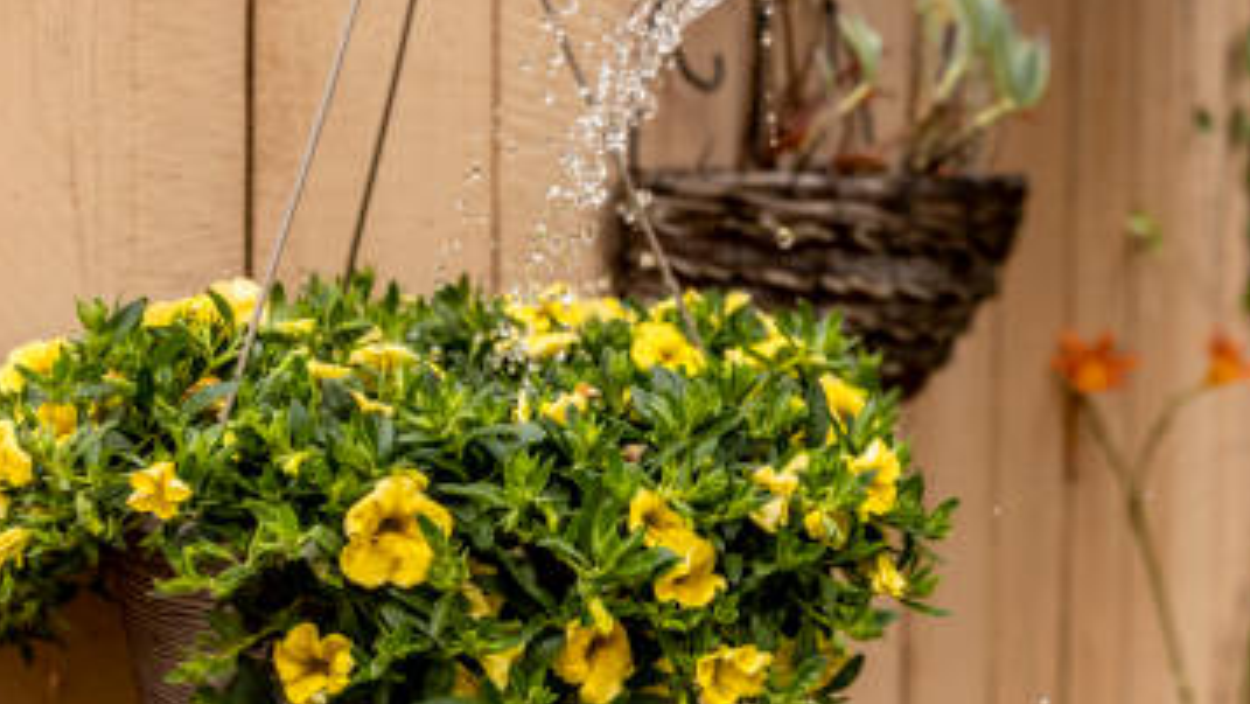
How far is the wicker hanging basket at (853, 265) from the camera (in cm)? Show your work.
Endpoints: (611, 255), (1010, 263)
Real size ≈ 25.9 cm
Size in pixels = √((1010 - 611)² + (263 - 255)²) = 399 px
Focal length ≈ 1490 px
Depth = focal length · real size / size in pixels = 1490 · 25.9 / 399 = 96.7 cm
